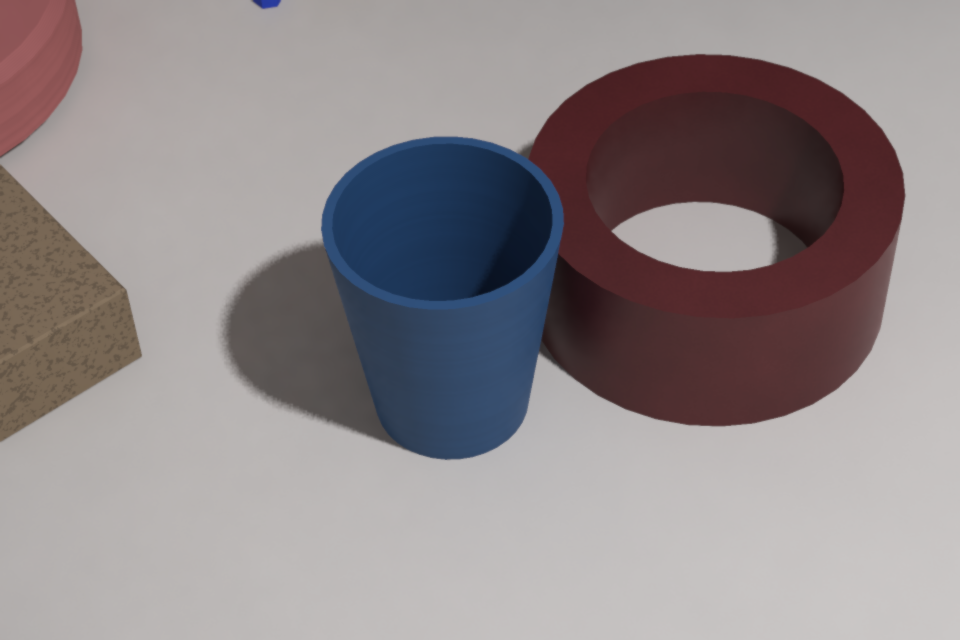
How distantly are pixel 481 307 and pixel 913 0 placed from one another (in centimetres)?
27.3

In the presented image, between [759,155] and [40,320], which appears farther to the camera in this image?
[759,155]

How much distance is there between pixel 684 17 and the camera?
0.700 meters

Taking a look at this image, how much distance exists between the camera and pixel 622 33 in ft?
2.280

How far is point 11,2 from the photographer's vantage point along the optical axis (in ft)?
2.164

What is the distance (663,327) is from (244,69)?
214mm

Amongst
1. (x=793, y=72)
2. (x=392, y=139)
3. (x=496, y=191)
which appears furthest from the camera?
(x=392, y=139)

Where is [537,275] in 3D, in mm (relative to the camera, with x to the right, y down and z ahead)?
(15, -12, 514)

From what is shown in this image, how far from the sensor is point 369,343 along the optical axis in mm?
534

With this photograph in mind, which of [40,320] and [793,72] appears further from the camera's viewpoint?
[793,72]

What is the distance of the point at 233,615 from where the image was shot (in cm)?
53.6

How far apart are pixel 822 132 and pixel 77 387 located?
0.778 feet

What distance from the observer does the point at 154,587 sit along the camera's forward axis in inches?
21.37

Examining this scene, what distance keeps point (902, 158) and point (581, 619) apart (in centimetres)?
21.1

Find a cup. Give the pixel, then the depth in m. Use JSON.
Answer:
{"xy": [445, 250], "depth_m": 0.573}

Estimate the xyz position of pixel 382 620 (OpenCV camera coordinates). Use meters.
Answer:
(-0.027, 0.082, 0.534)

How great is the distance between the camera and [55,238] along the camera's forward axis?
590mm

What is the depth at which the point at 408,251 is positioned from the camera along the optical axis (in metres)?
0.569
